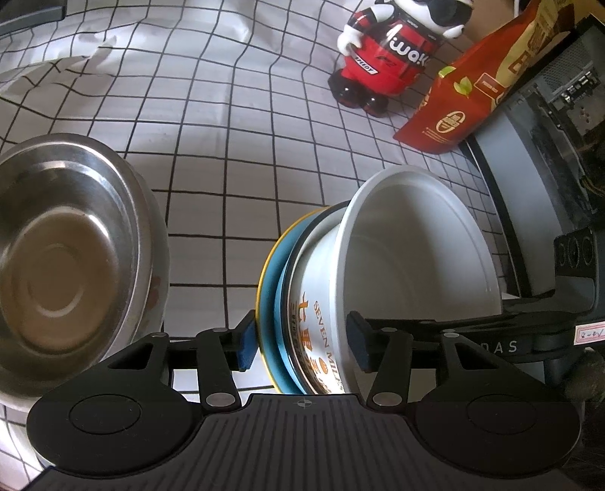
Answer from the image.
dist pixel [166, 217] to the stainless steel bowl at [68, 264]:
91mm.
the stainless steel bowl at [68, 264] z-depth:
153mm.
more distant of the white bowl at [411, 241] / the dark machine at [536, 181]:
The dark machine.
